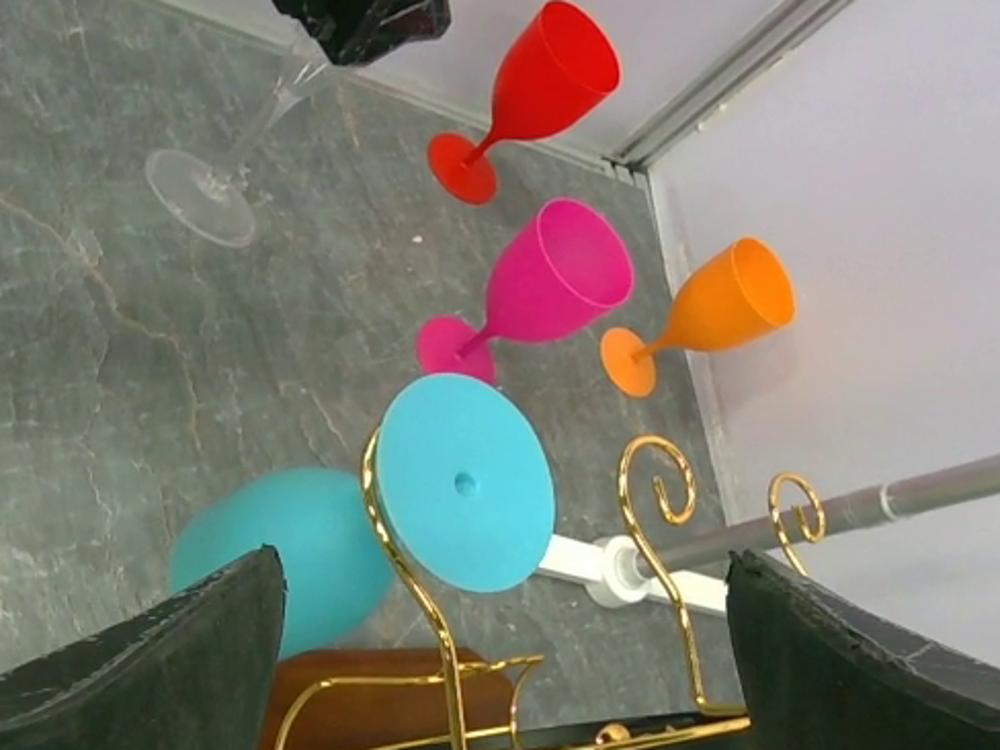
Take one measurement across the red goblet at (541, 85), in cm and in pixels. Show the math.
Real size ≈ 18.4 cm
Edge pixels: (443, 184), (599, 28)
Apparent size = √((599 - 443)² + (184 - 28)²) = 221 px
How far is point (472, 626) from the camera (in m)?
0.588
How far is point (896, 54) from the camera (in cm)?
71.9
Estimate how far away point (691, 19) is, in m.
0.787
